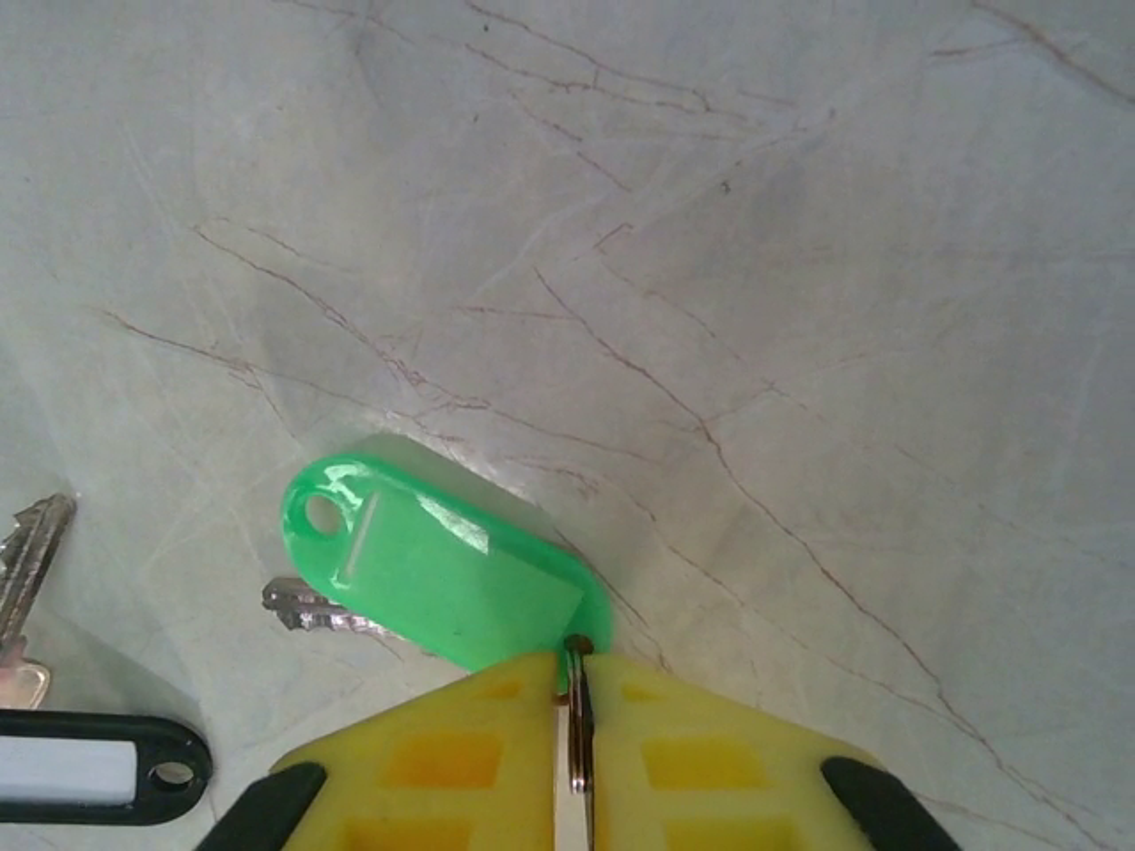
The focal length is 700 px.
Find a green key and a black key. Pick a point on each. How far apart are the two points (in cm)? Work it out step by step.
Green key: pixel (446, 575), depth ≈ 9.5 cm
Black key: pixel (89, 768), depth ≈ 11.7 cm
Offset across the image ≈ 7.4 cm
Depth offset = 11.7 - 9.5 = 2.2 cm
Straight-line distance = √(offset across the image² + depth offset²) = √(7.4² + 2.2²) = 7.7 cm
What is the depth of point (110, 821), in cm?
12.0
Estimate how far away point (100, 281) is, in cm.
10.4
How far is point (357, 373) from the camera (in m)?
0.096
